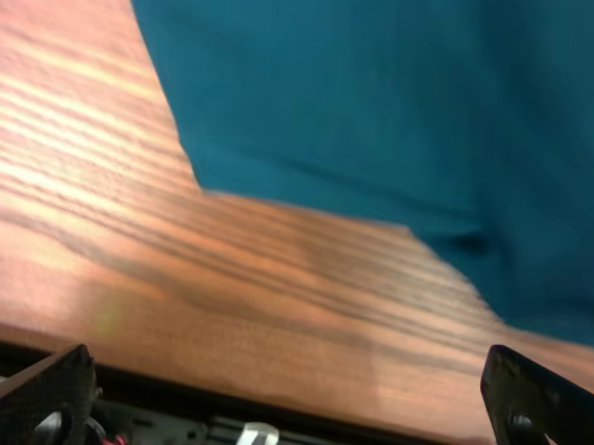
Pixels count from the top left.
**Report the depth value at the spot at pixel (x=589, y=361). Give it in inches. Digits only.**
10.7

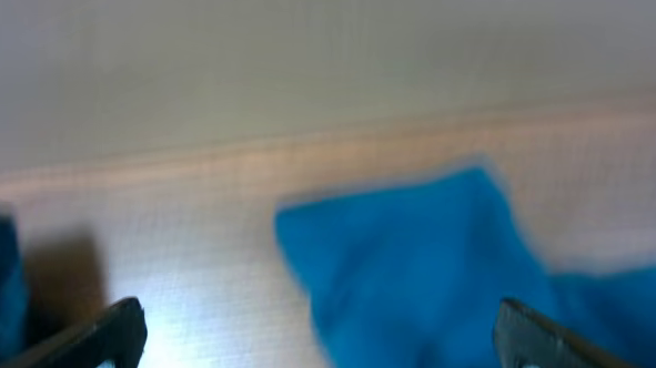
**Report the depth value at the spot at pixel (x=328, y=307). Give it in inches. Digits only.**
9.5

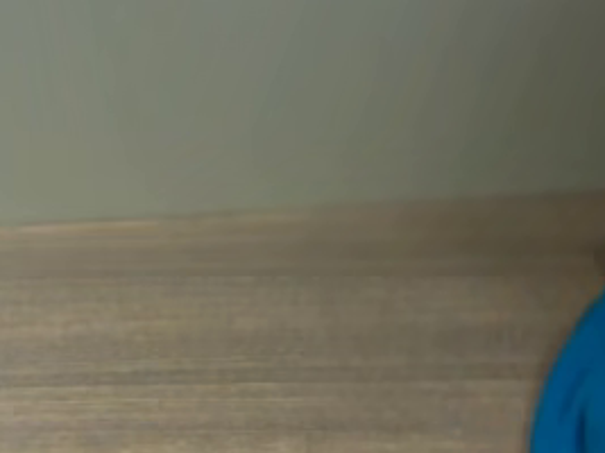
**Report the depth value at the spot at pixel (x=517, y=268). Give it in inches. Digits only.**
21.5

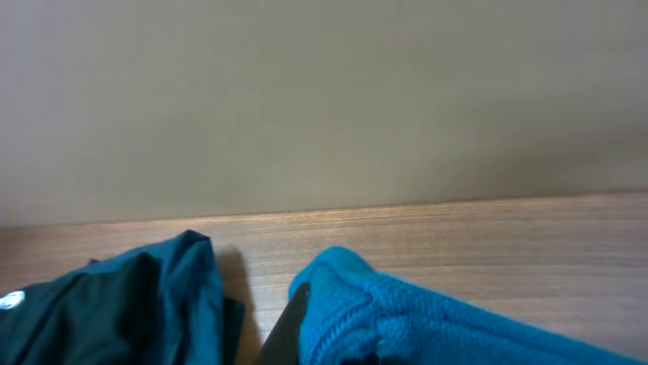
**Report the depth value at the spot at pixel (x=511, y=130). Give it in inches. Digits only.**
13.7

